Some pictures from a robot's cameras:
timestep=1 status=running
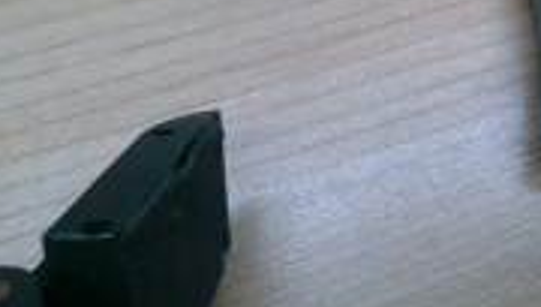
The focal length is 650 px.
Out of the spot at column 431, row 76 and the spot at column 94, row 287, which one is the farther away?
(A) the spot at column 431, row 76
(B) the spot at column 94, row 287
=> A
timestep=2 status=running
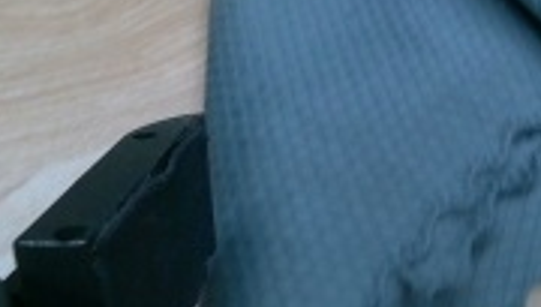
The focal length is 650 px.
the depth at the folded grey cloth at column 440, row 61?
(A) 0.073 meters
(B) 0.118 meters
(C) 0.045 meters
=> B
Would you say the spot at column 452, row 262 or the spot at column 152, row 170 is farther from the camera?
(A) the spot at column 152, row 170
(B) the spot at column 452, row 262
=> B
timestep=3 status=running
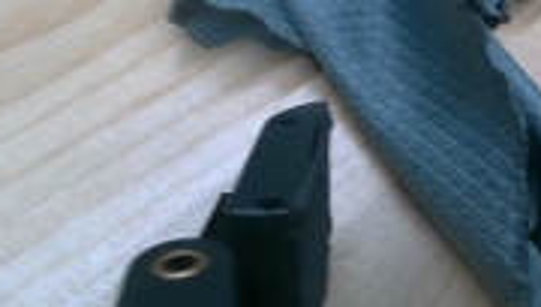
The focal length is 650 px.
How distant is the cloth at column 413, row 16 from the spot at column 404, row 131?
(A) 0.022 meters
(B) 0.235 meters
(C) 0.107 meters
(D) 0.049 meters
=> A
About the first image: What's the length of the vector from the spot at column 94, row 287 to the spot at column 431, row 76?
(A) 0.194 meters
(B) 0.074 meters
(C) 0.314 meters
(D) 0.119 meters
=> B
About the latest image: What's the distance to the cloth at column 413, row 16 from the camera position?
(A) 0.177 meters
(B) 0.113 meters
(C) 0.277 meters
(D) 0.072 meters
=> B
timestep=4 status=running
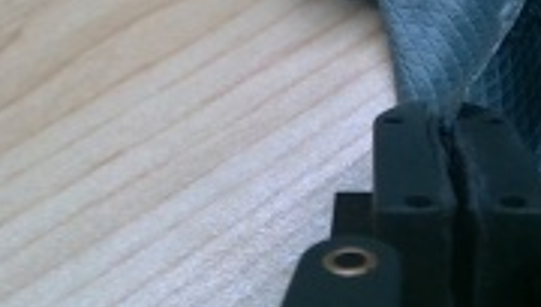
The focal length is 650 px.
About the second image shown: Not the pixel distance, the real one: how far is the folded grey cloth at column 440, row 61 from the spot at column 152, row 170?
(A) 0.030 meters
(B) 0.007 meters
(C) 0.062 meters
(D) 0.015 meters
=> C
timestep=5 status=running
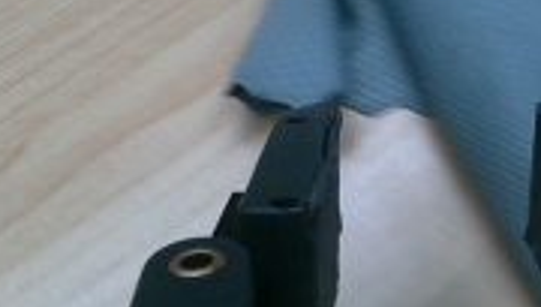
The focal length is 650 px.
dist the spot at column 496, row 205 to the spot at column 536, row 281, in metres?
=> 0.018 meters
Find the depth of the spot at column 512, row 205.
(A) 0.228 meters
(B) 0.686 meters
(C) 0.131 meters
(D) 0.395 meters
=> C
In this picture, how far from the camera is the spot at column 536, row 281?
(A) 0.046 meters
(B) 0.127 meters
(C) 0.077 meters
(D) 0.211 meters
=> B
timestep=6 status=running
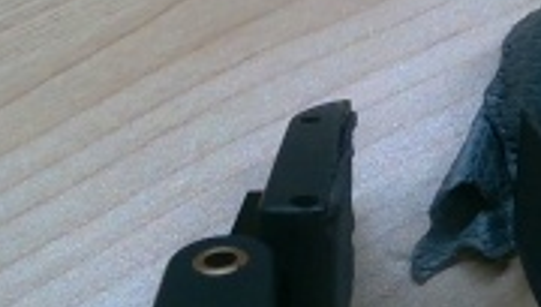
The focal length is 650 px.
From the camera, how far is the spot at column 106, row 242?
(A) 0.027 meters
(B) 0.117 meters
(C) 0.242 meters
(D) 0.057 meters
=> B
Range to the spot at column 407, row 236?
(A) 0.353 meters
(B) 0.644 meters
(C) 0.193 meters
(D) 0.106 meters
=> D
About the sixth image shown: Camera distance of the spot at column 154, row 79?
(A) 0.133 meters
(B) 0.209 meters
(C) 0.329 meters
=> A
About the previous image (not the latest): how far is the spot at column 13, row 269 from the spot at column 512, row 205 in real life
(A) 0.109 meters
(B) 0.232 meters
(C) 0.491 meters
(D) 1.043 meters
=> A
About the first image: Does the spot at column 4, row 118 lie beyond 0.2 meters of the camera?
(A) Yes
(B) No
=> B
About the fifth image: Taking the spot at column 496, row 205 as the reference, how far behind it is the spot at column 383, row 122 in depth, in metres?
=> 0.021 meters
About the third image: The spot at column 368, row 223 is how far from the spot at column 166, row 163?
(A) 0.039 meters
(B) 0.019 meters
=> A
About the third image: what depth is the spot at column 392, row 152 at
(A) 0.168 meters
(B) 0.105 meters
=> B
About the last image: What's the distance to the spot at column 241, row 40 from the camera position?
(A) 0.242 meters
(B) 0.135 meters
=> B
